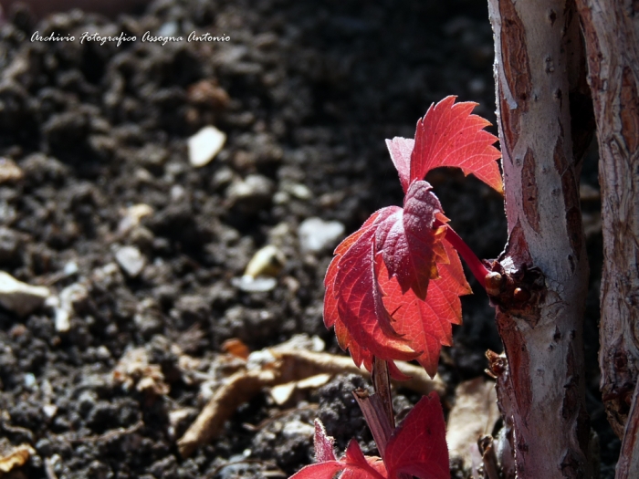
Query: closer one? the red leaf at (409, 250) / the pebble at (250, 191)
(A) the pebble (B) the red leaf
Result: (B) the red leaf
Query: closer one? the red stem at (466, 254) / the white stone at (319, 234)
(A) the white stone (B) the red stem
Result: (B) the red stem
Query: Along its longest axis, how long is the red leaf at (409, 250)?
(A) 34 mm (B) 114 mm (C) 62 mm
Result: (C) 62 mm
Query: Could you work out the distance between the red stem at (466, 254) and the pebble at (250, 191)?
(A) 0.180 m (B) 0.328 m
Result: (A) 0.180 m
